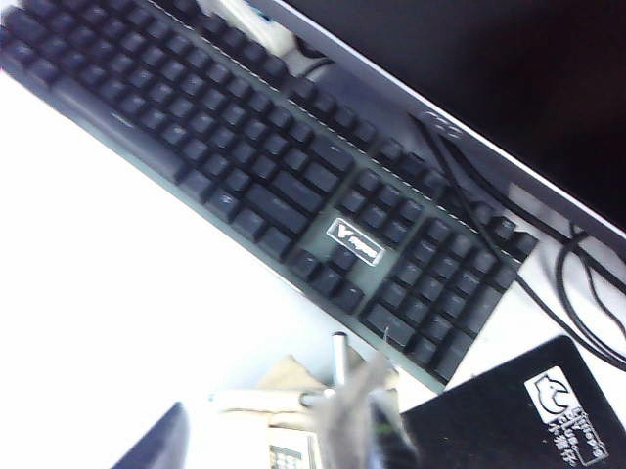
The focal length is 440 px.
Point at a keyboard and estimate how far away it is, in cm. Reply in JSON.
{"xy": [346, 212], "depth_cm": 33.0}
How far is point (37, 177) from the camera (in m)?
0.34
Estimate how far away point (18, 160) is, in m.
0.34
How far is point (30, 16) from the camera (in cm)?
34.8
